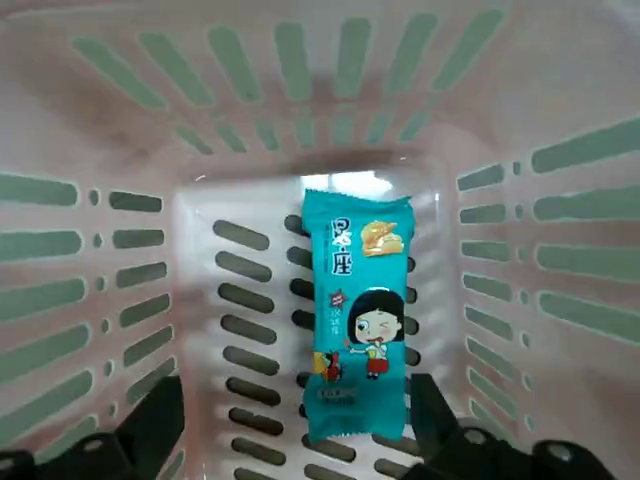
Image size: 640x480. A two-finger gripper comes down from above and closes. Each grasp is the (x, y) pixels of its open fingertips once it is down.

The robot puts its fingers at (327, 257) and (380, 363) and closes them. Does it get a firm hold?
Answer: No

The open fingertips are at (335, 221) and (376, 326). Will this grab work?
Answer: No

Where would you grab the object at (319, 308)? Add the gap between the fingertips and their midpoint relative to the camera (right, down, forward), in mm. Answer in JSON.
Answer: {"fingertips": [[294, 311], [413, 310]], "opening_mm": 66, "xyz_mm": [18, 38, 214]}

